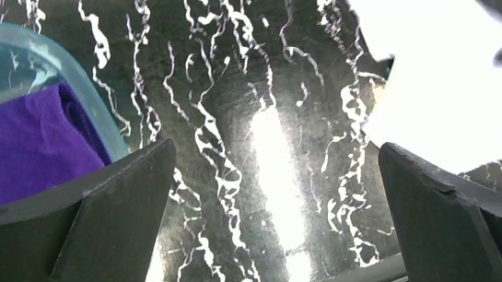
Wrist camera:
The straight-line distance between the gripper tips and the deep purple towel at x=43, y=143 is twenty-seven centimetres.
